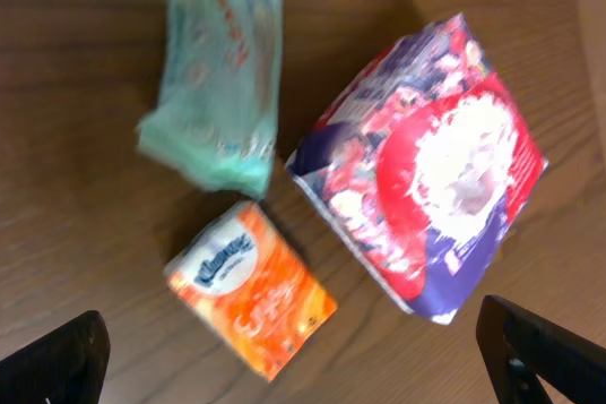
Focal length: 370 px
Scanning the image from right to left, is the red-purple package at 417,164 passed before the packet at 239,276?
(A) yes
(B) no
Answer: (A)
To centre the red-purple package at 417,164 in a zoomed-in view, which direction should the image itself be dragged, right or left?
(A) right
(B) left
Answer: (B)
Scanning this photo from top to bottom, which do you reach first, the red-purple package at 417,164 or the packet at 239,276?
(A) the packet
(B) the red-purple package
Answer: (B)
